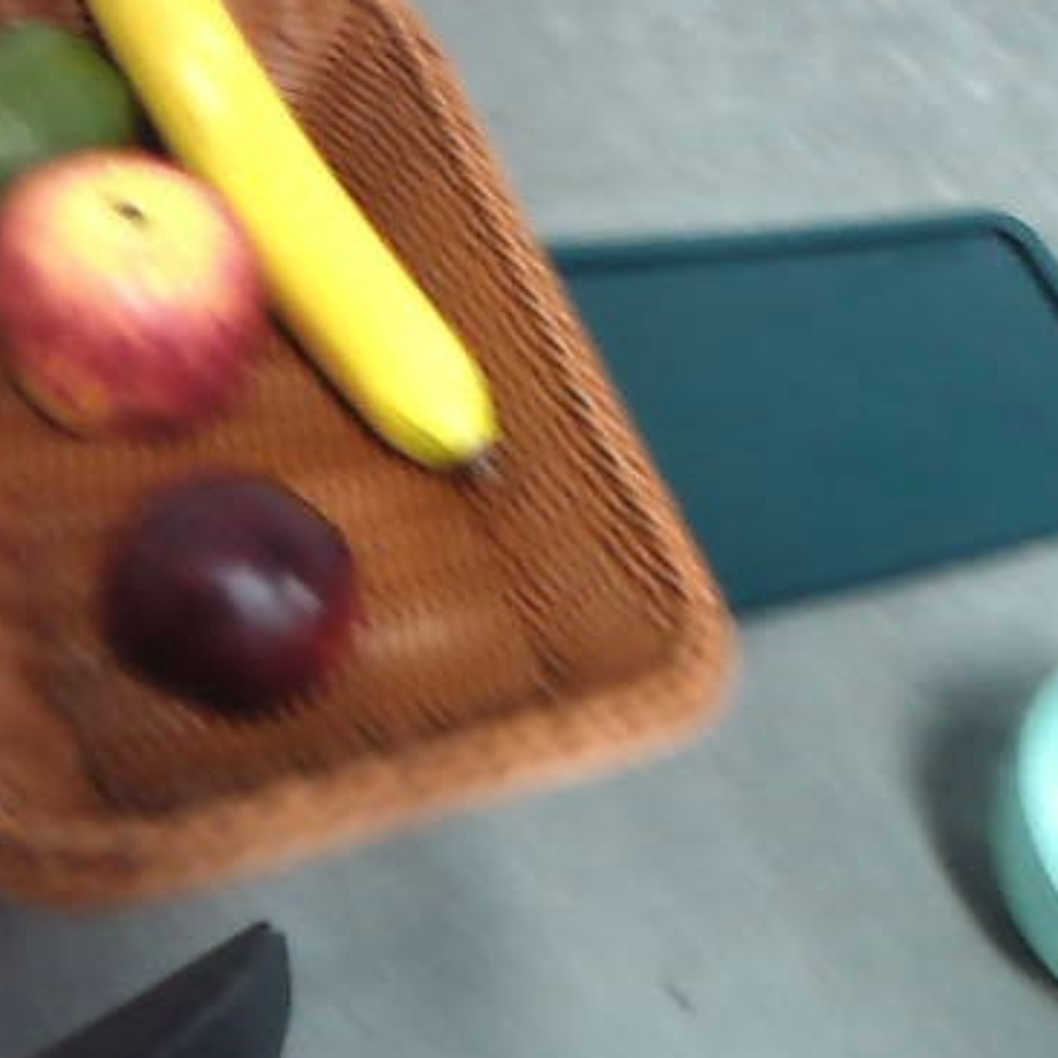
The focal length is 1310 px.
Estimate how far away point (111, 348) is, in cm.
33.7
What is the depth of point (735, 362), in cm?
49.6
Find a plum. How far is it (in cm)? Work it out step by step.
Position in the image: (232, 594)
Opposite edges: (122, 542), (342, 645)
Apparent size = √((342 - 122)² + (645 - 542)²) = 243 px
True size ≈ 5.7 cm
Distance from the camera = focal length · true size / apparent size = 1310 · 5.7 / 243 = 30.7 cm
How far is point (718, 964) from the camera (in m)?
0.376
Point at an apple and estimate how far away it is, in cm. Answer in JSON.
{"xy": [119, 287], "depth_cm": 33.2}
